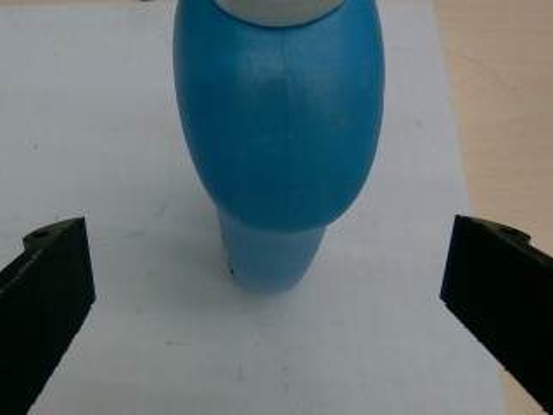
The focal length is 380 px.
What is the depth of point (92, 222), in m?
0.249
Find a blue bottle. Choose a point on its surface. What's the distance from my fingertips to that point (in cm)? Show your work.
Where the fingertips would meet: pixel (255, 229), depth ≈ 11.2 cm
Blue bottle: pixel (279, 130), depth ≈ 8.1 cm
Ahead = object depth - fingertip depth = 8.1 - 11.2 = -3.1 cm
Right of the fingertips ≈ 0.3 cm
Down from the fingertips ≈ -2.3 cm
Straight-line distance = sqrt(ahead^2 + right^2 + down^2) = sqrt((-3.1)^2 + 0.3^2 + (-2.3)^2) = 3.9 cm
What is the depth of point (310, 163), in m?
0.084
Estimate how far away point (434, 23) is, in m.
0.291
